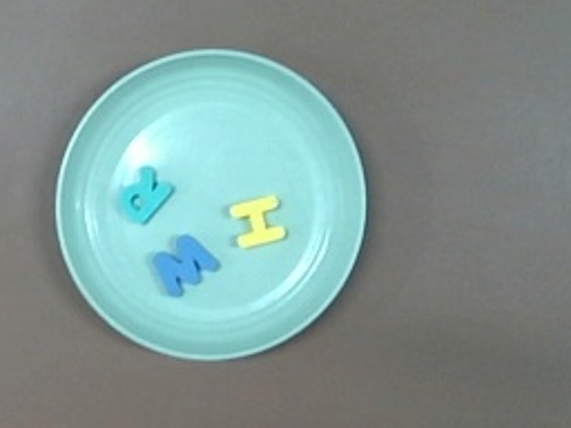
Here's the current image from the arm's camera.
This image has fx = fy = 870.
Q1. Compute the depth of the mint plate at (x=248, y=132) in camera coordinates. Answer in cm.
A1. 58.2

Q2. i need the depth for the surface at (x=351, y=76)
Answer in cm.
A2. 59.5

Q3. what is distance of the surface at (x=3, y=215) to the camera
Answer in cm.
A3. 57.4

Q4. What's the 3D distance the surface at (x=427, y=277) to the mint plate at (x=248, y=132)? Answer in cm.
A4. 15.5

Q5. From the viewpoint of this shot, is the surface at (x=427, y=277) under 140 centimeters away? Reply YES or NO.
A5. YES.

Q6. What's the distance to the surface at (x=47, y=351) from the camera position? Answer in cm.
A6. 58.0

